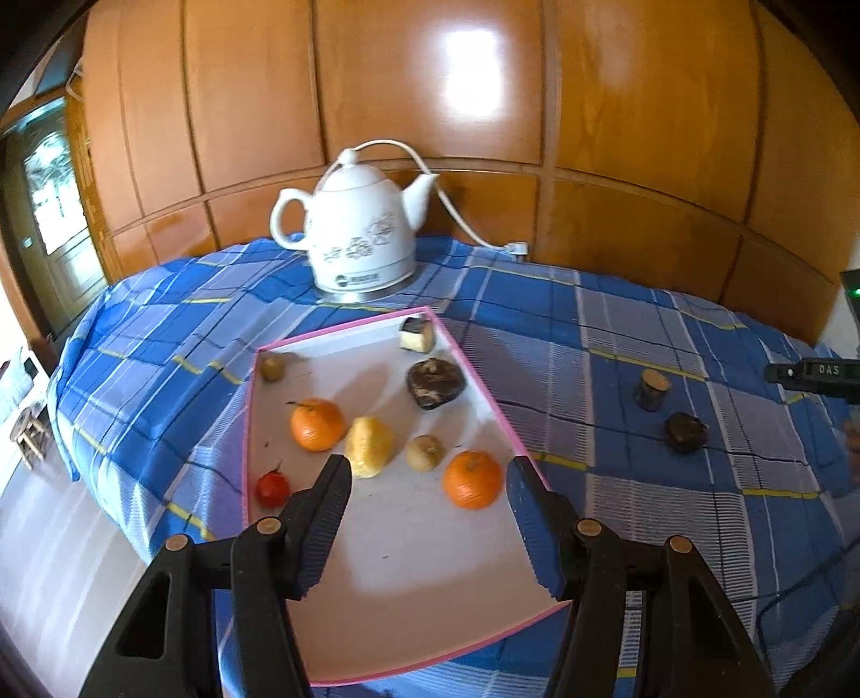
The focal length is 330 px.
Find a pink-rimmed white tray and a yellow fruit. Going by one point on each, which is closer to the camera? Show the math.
Pink-rimmed white tray: at (420, 564), depth ≈ 18.1 cm
Yellow fruit: at (370, 439), depth ≈ 22.1 cm
Compare the depths: 18.1 < 22.1
Answer: pink-rimmed white tray
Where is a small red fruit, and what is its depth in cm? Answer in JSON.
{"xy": [273, 487], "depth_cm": 20.2}
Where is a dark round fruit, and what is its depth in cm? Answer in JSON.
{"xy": [686, 431], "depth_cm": 22.4}
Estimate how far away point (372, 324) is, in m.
0.332
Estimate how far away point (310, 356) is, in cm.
33.1
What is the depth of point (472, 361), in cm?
32.2
